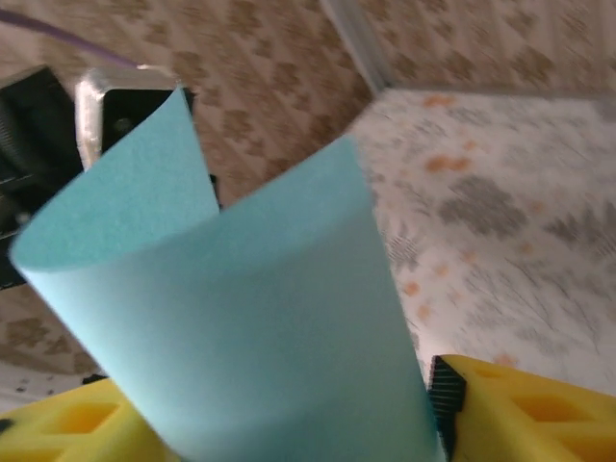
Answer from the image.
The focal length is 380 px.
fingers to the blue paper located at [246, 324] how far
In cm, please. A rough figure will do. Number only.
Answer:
5
